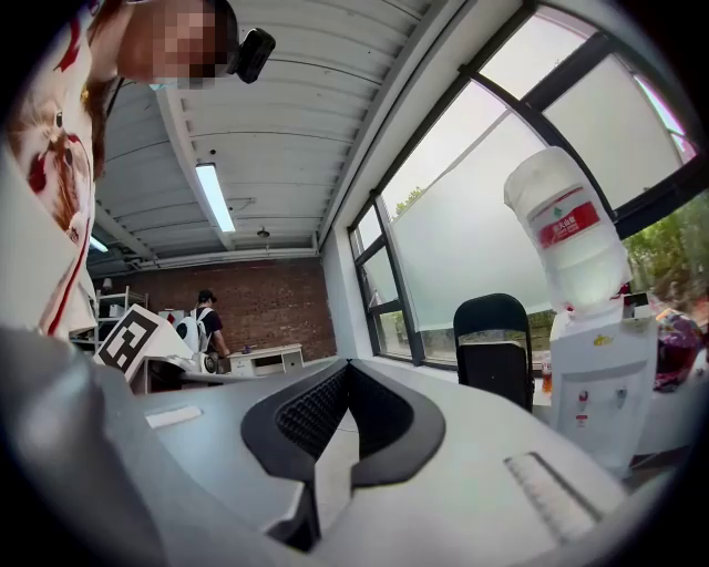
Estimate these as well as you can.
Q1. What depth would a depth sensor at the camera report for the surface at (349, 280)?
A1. About 2.55 meters.

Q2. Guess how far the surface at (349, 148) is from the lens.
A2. About 1.63 meters.

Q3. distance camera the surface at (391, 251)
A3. About 1.80 meters.

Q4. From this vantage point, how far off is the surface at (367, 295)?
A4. About 2.50 meters.

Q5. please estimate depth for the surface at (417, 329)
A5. About 1.62 meters.

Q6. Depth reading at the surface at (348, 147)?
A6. About 1.61 meters.

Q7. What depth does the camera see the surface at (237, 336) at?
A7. About 2.59 meters.

